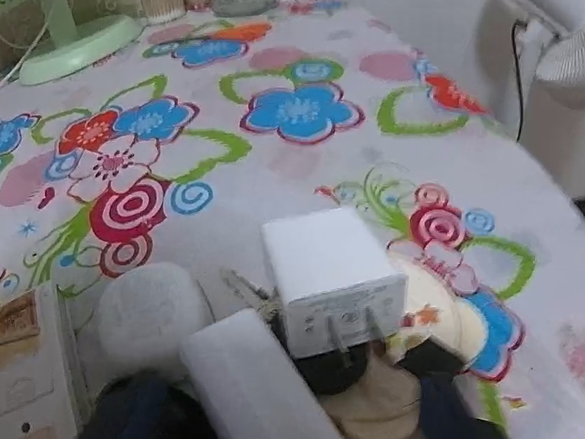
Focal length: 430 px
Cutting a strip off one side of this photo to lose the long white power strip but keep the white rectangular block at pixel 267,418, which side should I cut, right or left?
left

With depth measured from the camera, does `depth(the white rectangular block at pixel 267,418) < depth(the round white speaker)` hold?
yes

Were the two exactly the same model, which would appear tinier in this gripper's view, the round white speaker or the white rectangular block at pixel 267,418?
the round white speaker

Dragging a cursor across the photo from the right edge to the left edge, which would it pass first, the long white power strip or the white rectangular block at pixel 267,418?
the white rectangular block

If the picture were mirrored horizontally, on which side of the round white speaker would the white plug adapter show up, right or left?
left

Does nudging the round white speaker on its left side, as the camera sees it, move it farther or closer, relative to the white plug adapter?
closer

